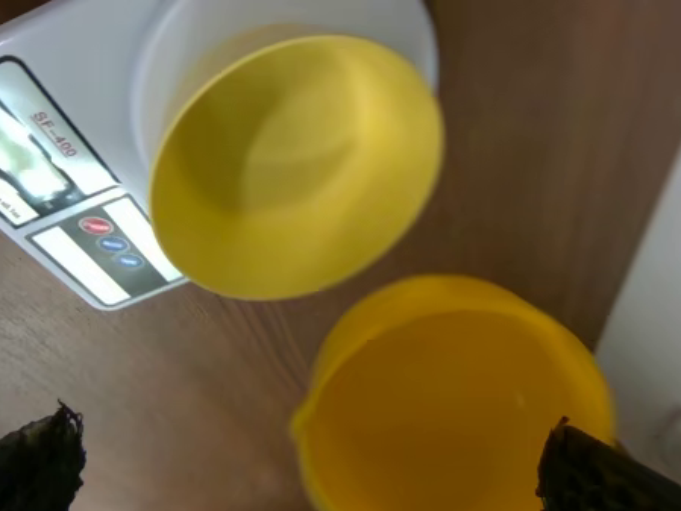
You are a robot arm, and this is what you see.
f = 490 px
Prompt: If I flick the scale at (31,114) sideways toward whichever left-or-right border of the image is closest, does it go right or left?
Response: left

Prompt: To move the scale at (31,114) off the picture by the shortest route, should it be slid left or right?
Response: left

